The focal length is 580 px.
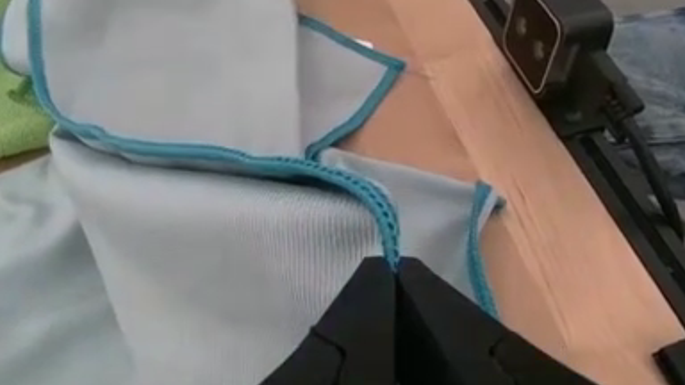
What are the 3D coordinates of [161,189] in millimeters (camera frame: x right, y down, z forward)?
(-76, -1, 241)

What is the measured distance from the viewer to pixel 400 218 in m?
0.247

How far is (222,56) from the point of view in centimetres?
31.0

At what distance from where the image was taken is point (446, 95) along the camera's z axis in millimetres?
301

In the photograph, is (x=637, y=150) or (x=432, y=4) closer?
(x=637, y=150)

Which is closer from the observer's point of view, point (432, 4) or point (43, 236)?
point (43, 236)

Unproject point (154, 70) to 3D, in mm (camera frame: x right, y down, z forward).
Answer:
(-98, -64, 299)

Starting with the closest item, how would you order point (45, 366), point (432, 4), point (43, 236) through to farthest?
point (45, 366)
point (43, 236)
point (432, 4)

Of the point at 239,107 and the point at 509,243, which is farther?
the point at 239,107

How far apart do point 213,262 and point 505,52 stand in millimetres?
184

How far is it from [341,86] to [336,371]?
0.261 meters

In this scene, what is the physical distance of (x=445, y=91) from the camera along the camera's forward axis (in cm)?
30.3

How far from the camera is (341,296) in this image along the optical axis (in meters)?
0.088

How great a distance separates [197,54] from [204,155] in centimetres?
8.5

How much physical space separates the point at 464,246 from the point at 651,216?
84 mm

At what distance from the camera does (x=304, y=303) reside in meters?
0.226

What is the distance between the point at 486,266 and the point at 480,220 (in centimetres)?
2.0

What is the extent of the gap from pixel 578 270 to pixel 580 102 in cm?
8.1

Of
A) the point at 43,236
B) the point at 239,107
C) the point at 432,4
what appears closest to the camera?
the point at 43,236

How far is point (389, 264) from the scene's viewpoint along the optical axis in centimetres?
10.4

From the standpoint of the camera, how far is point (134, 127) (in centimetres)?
27.8

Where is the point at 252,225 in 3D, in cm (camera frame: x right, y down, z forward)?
(-3.6, 1.3, 22.9)

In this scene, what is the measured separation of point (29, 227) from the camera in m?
0.273
